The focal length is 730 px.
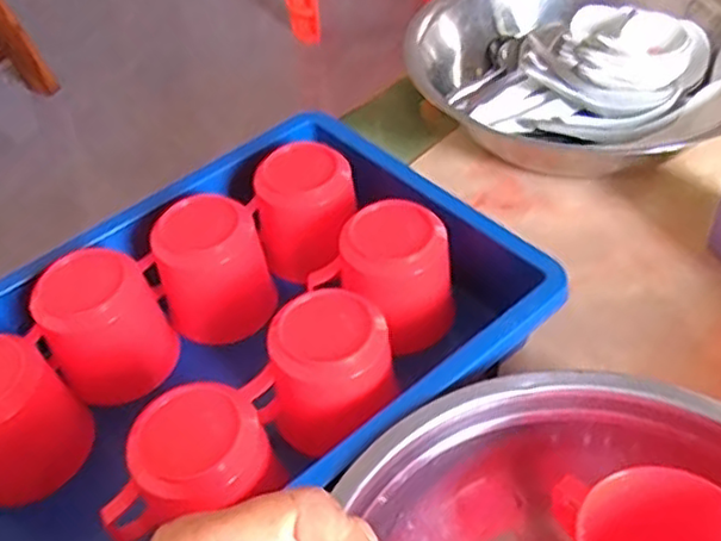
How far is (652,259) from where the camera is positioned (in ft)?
1.709

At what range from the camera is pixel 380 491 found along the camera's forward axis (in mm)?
353

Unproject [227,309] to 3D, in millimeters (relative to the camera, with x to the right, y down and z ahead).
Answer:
(-84, 24, 457)

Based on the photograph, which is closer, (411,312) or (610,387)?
(610,387)

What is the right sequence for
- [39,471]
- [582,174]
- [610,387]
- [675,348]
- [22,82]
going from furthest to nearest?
1. [22,82]
2. [582,174]
3. [675,348]
4. [39,471]
5. [610,387]

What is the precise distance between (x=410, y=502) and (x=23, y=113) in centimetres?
150.0

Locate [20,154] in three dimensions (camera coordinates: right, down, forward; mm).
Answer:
(-691, -237, 1472)

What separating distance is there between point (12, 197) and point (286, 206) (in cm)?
116.1

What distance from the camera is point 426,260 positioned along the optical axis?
430 mm

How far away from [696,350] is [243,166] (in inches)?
12.84

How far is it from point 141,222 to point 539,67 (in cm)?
31.3

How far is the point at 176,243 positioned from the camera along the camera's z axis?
450 millimetres

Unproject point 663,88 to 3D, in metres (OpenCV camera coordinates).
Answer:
(0.239, -0.143, 0.582)

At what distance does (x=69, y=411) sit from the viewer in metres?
0.408

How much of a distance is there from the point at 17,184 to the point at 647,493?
4.607 feet

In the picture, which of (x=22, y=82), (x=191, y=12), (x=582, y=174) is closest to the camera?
(x=582, y=174)

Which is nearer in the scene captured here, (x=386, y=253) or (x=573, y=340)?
(x=386, y=253)

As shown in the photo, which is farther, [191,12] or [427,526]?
[191,12]

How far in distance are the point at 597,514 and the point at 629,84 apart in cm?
35.0

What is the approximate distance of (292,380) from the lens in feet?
1.262

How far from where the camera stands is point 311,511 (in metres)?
0.216

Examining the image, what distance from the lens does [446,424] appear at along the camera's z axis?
362mm

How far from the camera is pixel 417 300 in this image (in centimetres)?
43.7
